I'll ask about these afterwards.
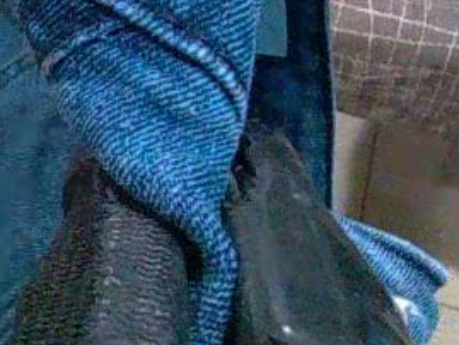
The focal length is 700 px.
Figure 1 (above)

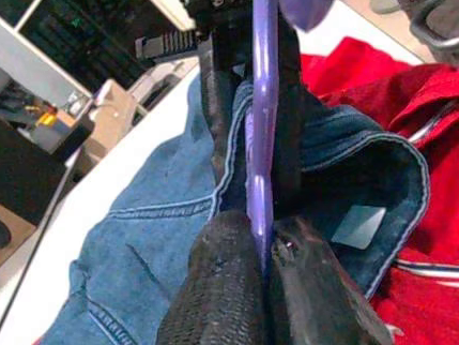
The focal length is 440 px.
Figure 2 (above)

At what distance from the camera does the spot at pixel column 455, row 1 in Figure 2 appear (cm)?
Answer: The spot at pixel column 455, row 1 in Figure 2 sits about 92.8 cm away.
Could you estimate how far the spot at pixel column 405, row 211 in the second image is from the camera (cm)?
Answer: About 19.3 cm from the camera.
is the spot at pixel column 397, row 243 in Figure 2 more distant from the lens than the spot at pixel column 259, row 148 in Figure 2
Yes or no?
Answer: Yes
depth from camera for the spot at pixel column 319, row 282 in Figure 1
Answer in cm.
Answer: 6.7 cm from the camera.
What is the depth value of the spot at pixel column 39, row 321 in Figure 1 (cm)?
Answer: The camera is 6.2 cm from the spot at pixel column 39, row 321 in Figure 1.
